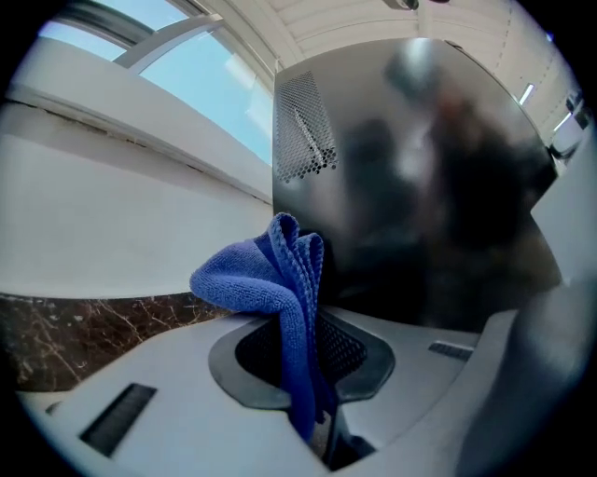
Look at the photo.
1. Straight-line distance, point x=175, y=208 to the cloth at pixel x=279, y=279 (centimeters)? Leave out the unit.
19.1
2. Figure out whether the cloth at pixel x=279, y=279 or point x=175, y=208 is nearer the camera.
cloth at pixel x=279, y=279
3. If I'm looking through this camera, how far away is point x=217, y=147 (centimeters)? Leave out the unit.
20.9
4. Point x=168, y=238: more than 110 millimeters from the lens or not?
Yes.
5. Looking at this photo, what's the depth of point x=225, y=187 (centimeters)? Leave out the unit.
24.7
